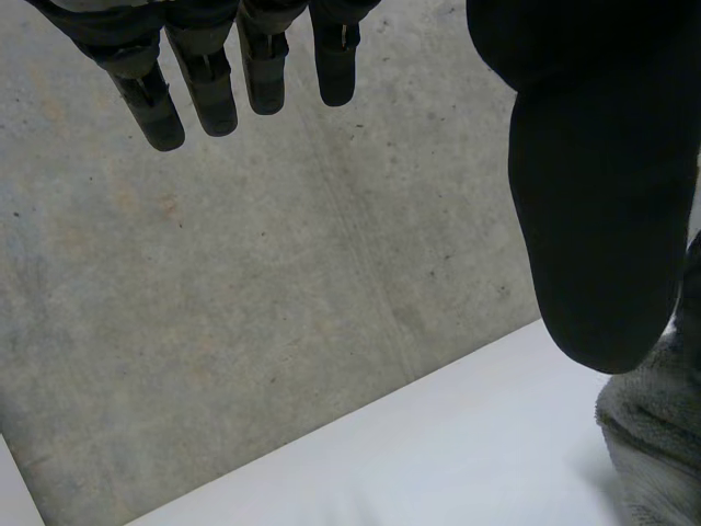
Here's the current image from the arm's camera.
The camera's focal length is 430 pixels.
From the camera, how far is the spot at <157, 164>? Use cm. 63.9 cm
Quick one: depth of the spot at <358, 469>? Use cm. 51.8 cm
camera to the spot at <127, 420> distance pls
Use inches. 24.6 in
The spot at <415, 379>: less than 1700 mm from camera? Yes
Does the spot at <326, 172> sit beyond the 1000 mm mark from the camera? No
